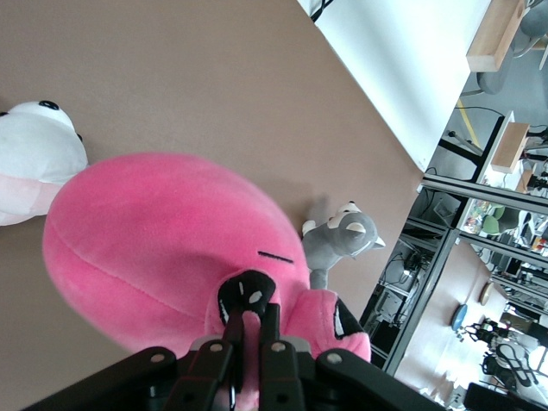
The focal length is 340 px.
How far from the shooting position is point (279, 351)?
115 millimetres

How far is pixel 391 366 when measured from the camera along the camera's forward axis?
1.641 m

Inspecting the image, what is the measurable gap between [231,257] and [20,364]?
0.492m

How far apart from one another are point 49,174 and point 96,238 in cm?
16.7

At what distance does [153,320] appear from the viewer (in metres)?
0.167

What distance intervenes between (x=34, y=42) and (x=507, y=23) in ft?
4.681

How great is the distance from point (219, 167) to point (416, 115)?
1026 mm

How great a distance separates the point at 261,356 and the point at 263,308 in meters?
0.038

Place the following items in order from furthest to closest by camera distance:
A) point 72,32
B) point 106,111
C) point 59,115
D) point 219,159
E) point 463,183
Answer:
point 463,183
point 219,159
point 106,111
point 72,32
point 59,115

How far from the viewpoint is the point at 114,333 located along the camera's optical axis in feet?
0.560

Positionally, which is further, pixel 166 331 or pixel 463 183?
pixel 463 183

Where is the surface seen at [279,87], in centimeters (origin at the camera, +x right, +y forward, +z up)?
(1.0, 66.5, 23.4)

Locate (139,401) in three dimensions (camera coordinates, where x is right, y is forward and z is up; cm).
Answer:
(-4.1, 10.1, -6.0)

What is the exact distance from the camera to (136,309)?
167mm

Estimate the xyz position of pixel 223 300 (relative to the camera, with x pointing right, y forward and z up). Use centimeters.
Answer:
(-2.3, 15.2, -4.3)

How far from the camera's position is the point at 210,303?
0.160 m

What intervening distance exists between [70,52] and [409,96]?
0.901 meters

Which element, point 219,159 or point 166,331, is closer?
point 166,331

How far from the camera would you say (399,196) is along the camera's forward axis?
114.1 centimetres

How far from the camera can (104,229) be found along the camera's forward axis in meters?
0.173

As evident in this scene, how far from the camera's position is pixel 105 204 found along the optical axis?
0.177m

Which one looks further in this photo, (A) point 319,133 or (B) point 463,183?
(B) point 463,183

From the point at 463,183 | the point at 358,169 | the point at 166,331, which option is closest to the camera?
the point at 166,331
